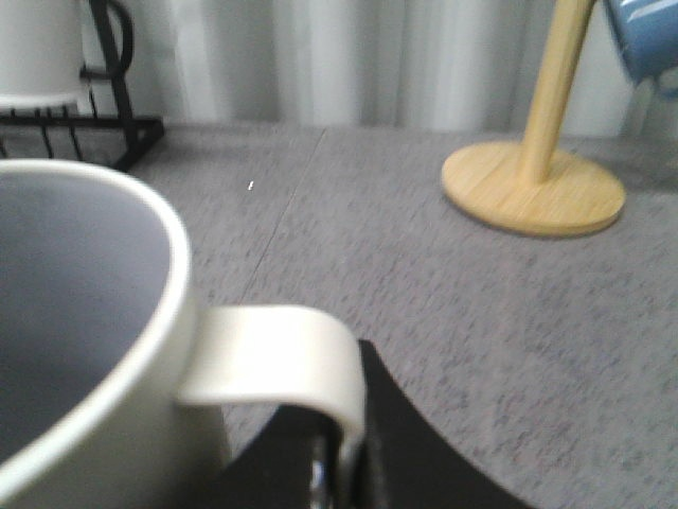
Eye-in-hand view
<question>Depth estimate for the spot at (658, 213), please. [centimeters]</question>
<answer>It's roughly 36.5 cm from the lens.</answer>
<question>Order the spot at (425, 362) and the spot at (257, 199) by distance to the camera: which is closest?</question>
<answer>The spot at (425, 362).</answer>
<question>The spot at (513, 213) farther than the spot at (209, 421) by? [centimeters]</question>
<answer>Around 25.1 cm deeper.</answer>
